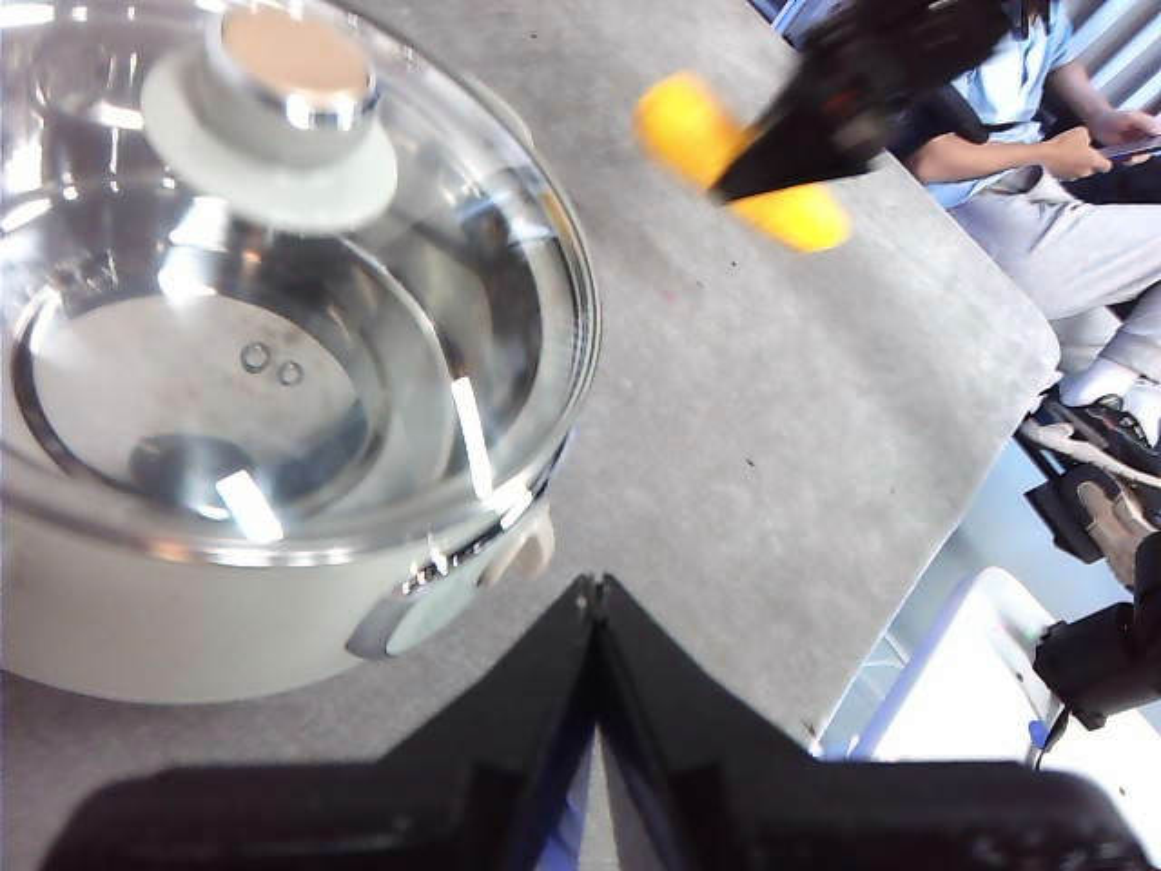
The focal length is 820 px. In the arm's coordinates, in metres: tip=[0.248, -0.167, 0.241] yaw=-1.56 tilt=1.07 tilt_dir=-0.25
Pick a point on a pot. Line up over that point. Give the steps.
Pot: at (198, 617)
Where the gripper would land: (320, 862)
Error right in the image ≈ -0.060 m
Error up in the image ≈ 0.038 m
Image right, in the arm's axes = (cos(yaw), sin(yaw)) = (cos(-1.56), sin(-1.56)) = (0.011, -1.000)
Image up, in the arm's axes = (-sin(yaw), cos(yaw)) = (1.000, 0.011)
Move = error right * image right + error up * image up = -0.060 * (0.011, -1.000) + 0.038 * (1.000, 0.011) = (0.037, 0.060) m
Goal = tip + move = (0.248, -0.167) + (0.037, 0.060) = (0.285, -0.107) m
Length of the move = sqrt(0.037^2 + 0.060^2) = 0.070 m
Lined up before moving (within 0.02 m)? 0.070 >= 0.02, so no
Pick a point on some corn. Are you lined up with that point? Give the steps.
Corn: at (699, 137)
Where the gripper would land: (320, 862)
Error right in the image ≈ 0.097 m
Error up in the image ≈ 0.312 m
Image right, in the arm's axes = (cos(yaw), sin(yaw)) = (cos(-1.56), sin(-1.56)) = (0.011, -1.000)
Image up, in the arm's axes = (-sin(yaw), cos(yaw)) = (1.000, 0.011)
Move = error right * image right + error up * image up = 0.097 * (0.011, -1.000) + 0.312 * (1.000, 0.011) = (0.313, -0.094) m
Goal = tip + move = (0.248, -0.167) + (0.313, -0.094) = (0.561, -0.261) m
Length of the move = sqrt(0.313^2 + (-0.094)^2) = 0.327 m
Lined up (within 0.02 m)? 0.327 >= 0.02, so no
